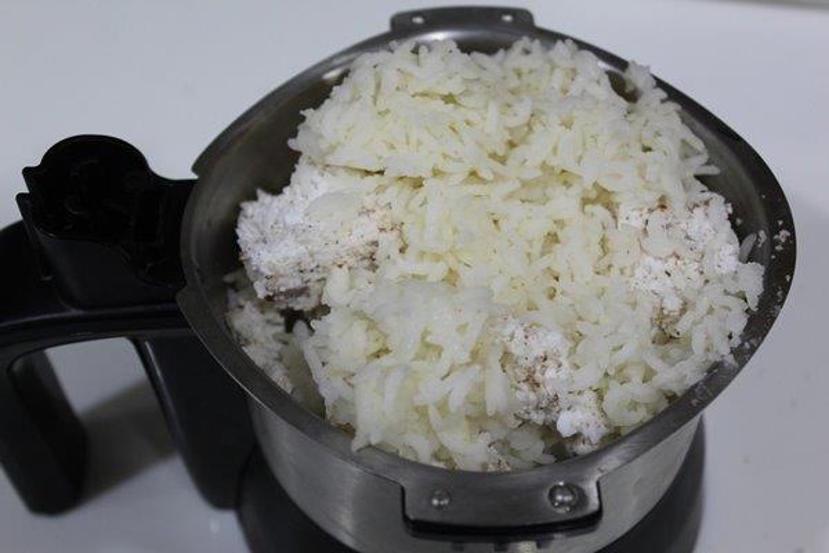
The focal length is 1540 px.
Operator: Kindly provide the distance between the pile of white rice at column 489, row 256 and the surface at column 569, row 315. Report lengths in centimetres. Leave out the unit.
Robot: 2.2
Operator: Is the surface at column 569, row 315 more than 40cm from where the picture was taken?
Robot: No
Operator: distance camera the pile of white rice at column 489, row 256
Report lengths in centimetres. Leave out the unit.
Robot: 33.5
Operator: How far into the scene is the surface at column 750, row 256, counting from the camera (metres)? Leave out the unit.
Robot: 0.336
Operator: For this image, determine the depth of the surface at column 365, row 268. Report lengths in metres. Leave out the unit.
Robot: 0.340
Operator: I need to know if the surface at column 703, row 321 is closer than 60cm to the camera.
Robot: Yes
